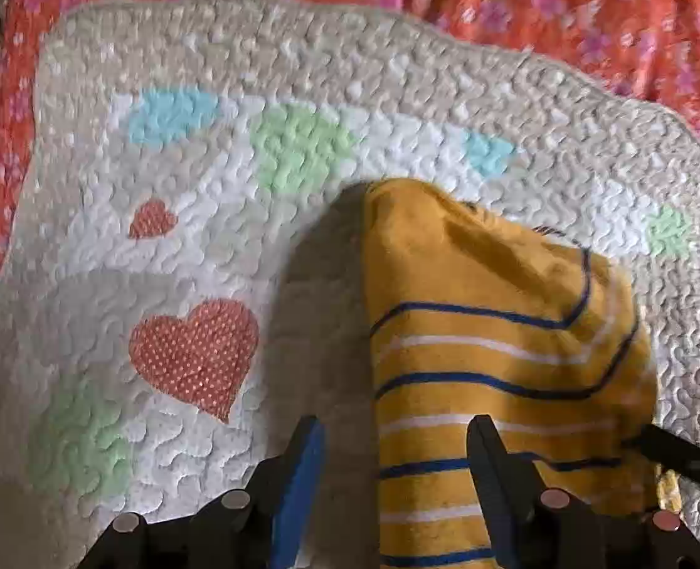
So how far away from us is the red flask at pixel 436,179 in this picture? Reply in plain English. I can't answer that: there isn't a red flask in the photo.
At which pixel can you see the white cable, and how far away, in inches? I don't see the white cable anywhere in the frame.
Determine whether the quilt at pixel 180,203 is positioned at a distance of less than 6.2in from the camera. True or false? False
